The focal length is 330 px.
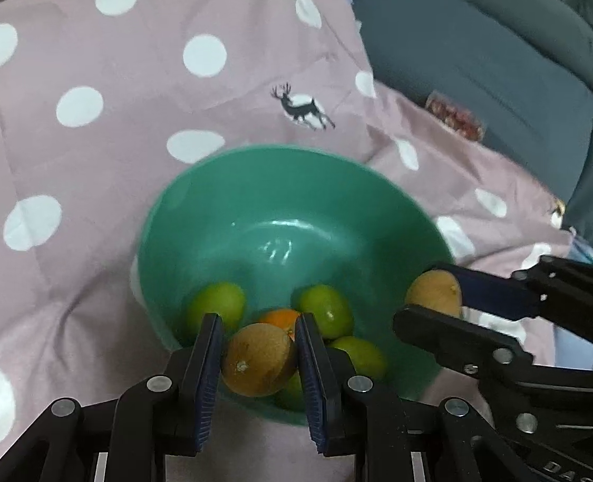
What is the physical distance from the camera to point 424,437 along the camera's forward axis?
65mm

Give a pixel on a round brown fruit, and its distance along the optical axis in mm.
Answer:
(259, 359), 101 mm

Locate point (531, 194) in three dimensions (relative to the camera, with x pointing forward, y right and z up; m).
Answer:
(0.482, 0.439, 0.082)

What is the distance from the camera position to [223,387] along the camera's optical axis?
127 millimetres

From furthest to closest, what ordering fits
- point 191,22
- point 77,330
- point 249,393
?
point 191,22 → point 77,330 → point 249,393

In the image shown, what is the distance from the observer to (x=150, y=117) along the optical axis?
0.36m

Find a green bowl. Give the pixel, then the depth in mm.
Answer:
(210, 205), 236 mm

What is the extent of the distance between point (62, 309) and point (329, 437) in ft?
0.61

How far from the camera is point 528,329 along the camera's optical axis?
0.933 feet

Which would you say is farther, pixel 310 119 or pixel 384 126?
pixel 384 126

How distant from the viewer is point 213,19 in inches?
15.88

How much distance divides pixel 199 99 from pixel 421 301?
0.41m

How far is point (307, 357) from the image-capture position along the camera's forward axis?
93 millimetres

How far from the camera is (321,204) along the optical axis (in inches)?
11.03

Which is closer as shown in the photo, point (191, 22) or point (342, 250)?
point (342, 250)

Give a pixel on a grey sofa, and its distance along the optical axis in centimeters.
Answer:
(500, 52), 50.8 centimeters

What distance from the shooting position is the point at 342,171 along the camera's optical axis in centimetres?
26.0

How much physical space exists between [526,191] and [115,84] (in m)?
0.70

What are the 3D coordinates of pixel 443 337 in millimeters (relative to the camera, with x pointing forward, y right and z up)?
(108, 55, -35)

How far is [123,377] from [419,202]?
381 mm
